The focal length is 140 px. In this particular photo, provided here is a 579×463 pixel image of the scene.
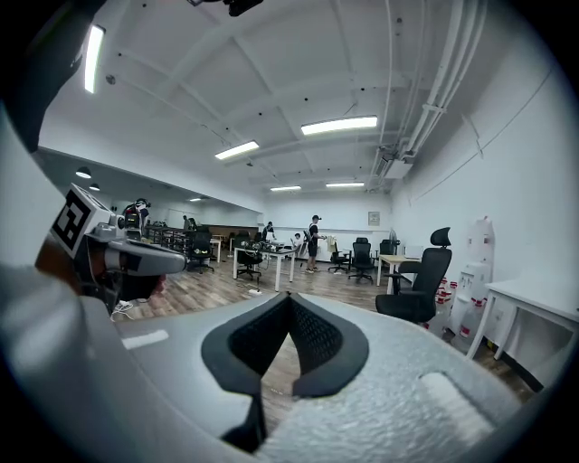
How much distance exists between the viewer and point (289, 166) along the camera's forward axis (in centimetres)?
447.2

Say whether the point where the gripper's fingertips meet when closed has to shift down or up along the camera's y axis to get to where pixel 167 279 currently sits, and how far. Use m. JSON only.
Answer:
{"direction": "down", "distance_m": 0.975}

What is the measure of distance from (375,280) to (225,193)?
18.074 feet

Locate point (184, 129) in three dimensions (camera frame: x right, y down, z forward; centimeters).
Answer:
(-258.3, -244.2, 241.6)

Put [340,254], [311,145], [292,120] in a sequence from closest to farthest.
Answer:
1. [292,120]
2. [311,145]
3. [340,254]

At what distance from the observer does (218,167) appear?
4147mm

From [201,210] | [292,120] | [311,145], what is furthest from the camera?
[201,210]

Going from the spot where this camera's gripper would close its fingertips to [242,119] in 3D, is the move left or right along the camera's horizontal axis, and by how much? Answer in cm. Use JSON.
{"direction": "left", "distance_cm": 103.1}

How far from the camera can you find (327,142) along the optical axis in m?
2.899

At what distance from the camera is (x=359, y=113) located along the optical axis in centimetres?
201.7

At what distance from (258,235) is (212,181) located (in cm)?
279.8

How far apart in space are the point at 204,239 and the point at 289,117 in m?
3.604

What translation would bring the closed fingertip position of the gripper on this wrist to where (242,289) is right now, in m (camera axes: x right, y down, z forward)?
(-0.876, 1.087, 2.253)

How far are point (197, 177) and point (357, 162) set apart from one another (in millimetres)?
4871

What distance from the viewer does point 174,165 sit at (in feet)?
9.340

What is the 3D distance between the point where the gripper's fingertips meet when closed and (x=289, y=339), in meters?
1.520

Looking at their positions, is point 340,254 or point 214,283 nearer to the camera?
point 214,283

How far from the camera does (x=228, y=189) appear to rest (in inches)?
184.60

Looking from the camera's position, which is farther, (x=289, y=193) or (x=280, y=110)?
(x=289, y=193)

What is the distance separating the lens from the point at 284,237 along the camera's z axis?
6.243m

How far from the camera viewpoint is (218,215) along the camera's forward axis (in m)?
6.095

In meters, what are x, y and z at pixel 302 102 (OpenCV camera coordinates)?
(0.250, -2.370, 2.015)

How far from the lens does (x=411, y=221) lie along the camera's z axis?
2.848 m

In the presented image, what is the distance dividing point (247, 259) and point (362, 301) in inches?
97.01

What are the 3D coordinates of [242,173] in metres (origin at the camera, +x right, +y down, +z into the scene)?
(-1.868, -2.210, 5.031)

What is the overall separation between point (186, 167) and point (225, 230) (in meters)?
3.537

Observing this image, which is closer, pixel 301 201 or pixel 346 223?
pixel 346 223
